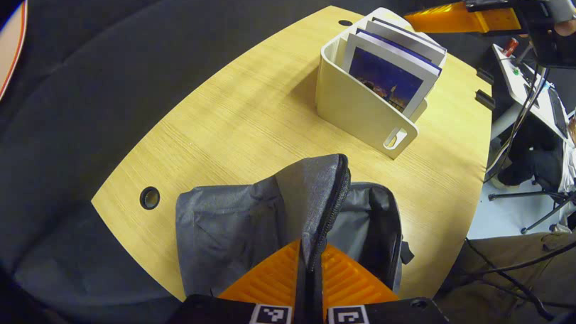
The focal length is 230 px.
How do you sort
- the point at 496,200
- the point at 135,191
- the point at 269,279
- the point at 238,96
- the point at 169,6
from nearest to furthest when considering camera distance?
the point at 269,279 → the point at 169,6 → the point at 135,191 → the point at 238,96 → the point at 496,200

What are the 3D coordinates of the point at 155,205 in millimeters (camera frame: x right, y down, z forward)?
(-287, 109, 426)

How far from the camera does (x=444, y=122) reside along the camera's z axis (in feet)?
1.713

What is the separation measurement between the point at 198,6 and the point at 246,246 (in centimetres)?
54.4

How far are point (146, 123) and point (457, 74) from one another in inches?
40.25

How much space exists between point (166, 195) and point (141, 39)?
1.188 ft

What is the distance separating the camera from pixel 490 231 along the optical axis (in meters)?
1.042

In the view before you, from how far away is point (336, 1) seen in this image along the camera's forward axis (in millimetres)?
754

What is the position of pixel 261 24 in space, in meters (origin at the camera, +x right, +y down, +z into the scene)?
(-0.087, -0.458, 0.556)

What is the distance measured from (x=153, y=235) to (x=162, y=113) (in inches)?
13.02

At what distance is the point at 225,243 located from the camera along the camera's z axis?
370 mm

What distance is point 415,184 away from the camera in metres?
0.452

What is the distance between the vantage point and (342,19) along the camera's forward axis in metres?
0.712

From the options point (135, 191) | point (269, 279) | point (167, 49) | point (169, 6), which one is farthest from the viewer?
point (135, 191)

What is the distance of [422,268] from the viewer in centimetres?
37.1

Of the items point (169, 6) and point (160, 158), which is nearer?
point (169, 6)

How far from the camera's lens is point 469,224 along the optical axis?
1.328 ft

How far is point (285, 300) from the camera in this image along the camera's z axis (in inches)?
3.09

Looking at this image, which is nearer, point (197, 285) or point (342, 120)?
point (197, 285)

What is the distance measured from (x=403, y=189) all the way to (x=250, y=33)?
621 mm

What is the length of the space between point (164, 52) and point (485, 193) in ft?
6.304

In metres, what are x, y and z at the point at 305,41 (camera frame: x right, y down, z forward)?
(0.050, -0.440, 0.639)

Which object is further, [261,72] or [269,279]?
[261,72]
